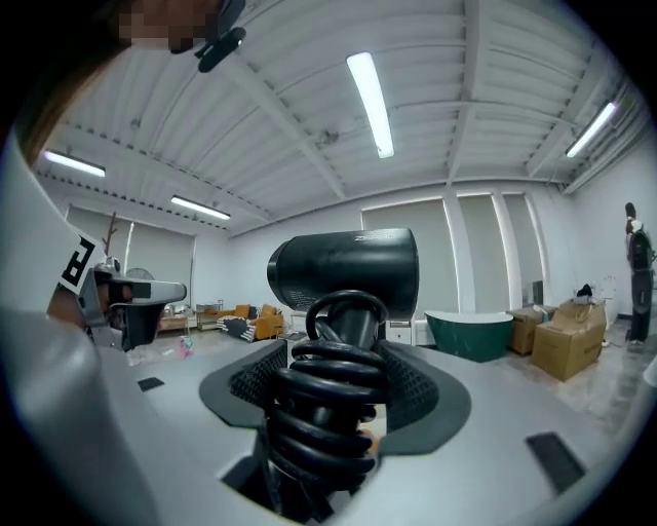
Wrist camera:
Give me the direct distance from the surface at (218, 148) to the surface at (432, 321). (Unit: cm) 429.3 cm
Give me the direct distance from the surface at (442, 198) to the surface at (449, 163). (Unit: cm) 76.8 cm
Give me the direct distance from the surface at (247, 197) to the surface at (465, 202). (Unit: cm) 478.2 cm
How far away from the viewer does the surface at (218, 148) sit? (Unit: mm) 1776 mm
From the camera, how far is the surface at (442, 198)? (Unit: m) 2.717 m
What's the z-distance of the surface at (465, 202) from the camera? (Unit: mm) 2463 mm
